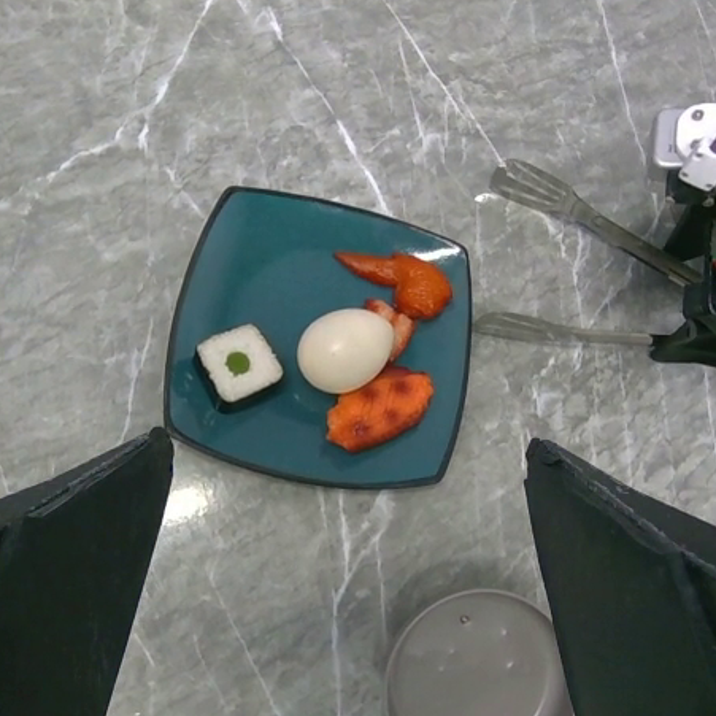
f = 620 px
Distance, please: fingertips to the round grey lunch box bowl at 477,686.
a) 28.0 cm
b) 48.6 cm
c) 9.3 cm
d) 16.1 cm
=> a)
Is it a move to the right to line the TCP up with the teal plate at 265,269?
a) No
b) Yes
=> a)
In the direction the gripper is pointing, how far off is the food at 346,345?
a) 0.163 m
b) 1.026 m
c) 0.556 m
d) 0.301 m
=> a)
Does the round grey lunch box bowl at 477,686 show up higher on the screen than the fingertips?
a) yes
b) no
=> b)
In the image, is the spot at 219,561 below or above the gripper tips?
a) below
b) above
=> a)
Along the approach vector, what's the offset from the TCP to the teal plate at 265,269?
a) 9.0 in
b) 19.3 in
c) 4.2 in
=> a)
